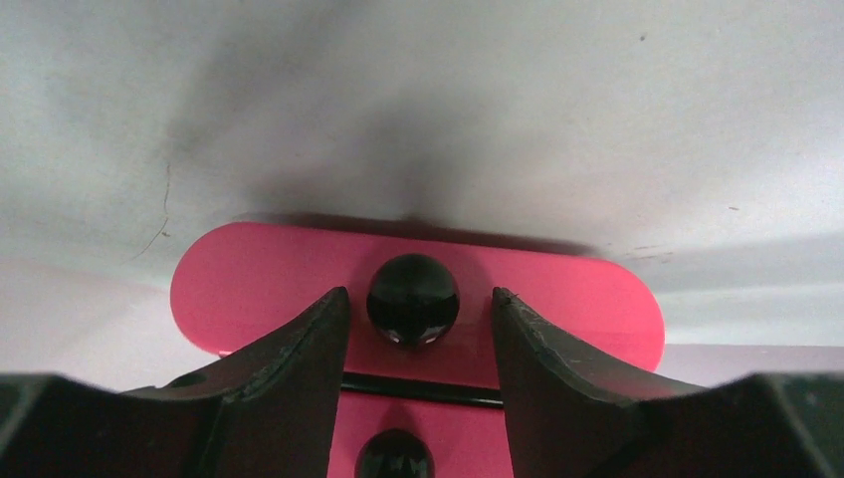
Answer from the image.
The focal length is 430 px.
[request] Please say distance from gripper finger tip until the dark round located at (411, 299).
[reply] 13 mm
